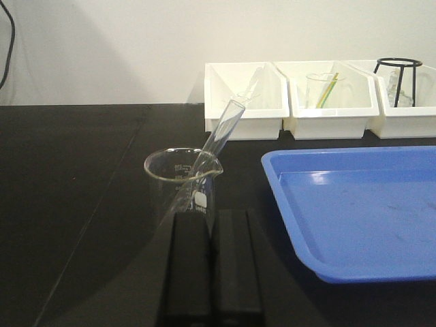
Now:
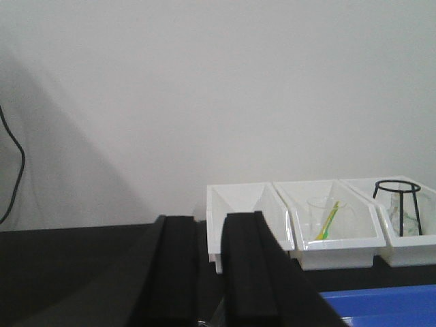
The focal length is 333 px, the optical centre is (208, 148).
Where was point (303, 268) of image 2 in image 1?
[295, 138]
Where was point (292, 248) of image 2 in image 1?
[287, 115]
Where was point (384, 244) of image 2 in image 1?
[377, 114]
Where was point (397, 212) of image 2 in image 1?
[394, 88]
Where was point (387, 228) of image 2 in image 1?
[383, 99]
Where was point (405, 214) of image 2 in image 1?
[402, 91]
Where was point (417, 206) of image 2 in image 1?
[415, 82]
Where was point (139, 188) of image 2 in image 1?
[136, 65]
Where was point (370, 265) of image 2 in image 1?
[361, 136]
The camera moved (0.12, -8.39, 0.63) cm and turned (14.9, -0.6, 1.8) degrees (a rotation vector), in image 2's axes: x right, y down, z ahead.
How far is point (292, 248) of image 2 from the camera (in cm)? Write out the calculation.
In image 1: (287, 115)
Lens distortion: small
With the camera's turn undone = (287, 115) rotated by (-14.9, 0.6, -1.8) degrees = (292, 200)
Parallax in y = 200 - 248 = -48 px
Pixels from centre = 200 - 148 = 52 px
Depth = (focal length * move down - pixels from centre * move ahead) / parallax = (333 * (-8.39) - 52 * 0.63) / (-48) = (-2793.87 - 32.76) / (-48) = -2826.63 / (-48) = 58.9 cm
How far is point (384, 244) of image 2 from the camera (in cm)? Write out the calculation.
In image 1: (377, 114)
Lens distortion: small
With the camera's turn undone = (377, 114) rotated by (-14.9, 0.6, -1.8) degrees = (383, 196)
Parallax in y = 196 - 244 = -48 px
Pixels from centre = 196 - 148 = 48 px
Depth = (focal length * move down - pixels from centre * move ahead) / parallax = (333 * (-8.39) - 48 * 0.63) / (-48) = (-2793.87 - 30.24) / (-48) = -2824.11 / (-48) = 58.8 cm
